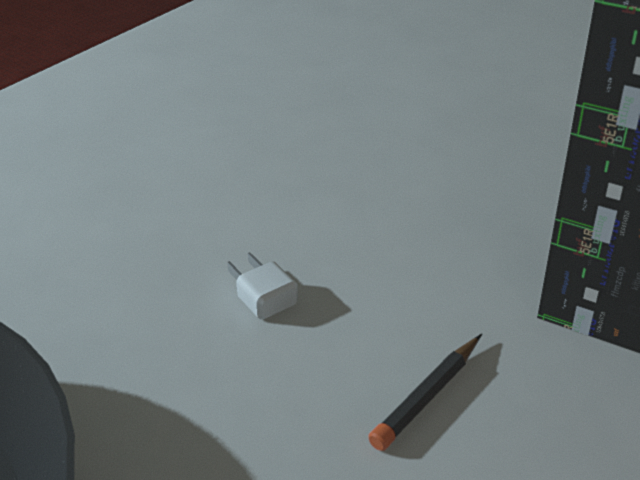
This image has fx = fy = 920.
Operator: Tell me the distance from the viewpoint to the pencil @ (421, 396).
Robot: 41.3 centimetres
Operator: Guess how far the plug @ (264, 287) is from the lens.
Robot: 46.2 centimetres
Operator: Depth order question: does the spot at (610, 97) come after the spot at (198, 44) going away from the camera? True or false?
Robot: false
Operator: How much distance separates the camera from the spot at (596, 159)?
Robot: 39.7 centimetres
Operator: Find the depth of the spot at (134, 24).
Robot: 268.5 centimetres
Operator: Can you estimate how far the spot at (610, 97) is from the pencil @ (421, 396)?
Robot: 15.3 centimetres
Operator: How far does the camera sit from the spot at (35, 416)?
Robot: 38.1 centimetres
